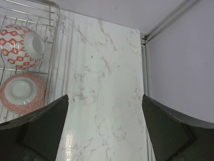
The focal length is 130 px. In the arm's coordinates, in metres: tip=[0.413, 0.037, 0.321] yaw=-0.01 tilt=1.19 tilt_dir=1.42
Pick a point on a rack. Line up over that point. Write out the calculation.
Rack: pixel (54, 57)
Going straight down, the gripper lands at: (74, 114)
Error right in the image ≈ -0.081 m
Error up in the image ≈ 0.187 m
Image right, in the arm's axes = (cos(yaw), sin(yaw)) = (cos(-0.01), sin(-0.01)) = (1.000, -0.010)
Image up, in the arm's axes = (-sin(yaw), cos(yaw)) = (0.010, 1.000)
Move = error right × image right + error up × image up = -0.081 × (1.000, -0.010) + 0.187 × (0.010, 1.000) = (-0.079, 0.188) m
Target = tip + move = (0.413, 0.037) + (-0.079, 0.188) = (0.334, 0.225) m
Distance to move = √((-0.079)² + 0.188²) = 0.204 m
Already lined up (within 0.02 m)? 0.204 ≥ 0.02, so no
